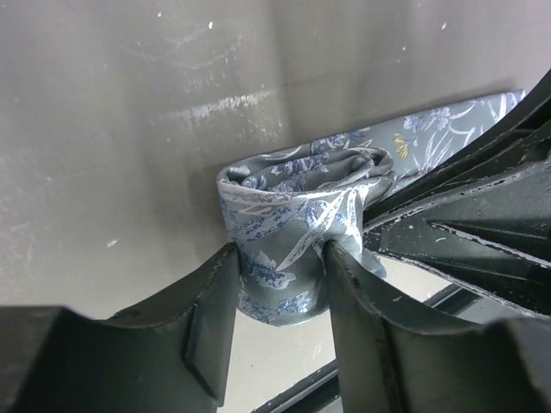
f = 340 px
Tell me the distance from the viewpoint to the spot at (134, 15). Answer in centimeters. Digits only. 11.2
What's the z-distance of the spot at (516, 220) from the camera, in centimeters? Digits only. 12.1
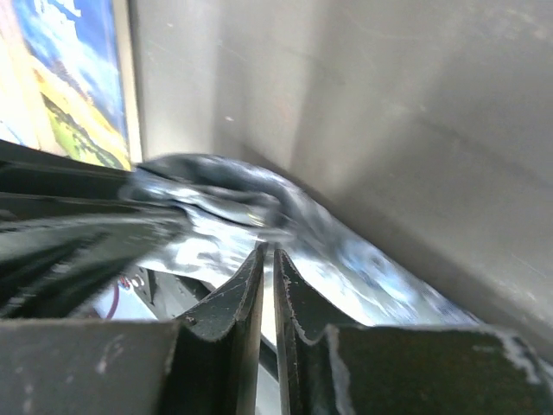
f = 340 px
Tell me the distance from the viewpoint to the spot at (439, 91). Answer in centimeters. Digits only. 9.3
What's the z-distance of the spot at (464, 324) from the camera, in centimeters? Digits only. 11.3
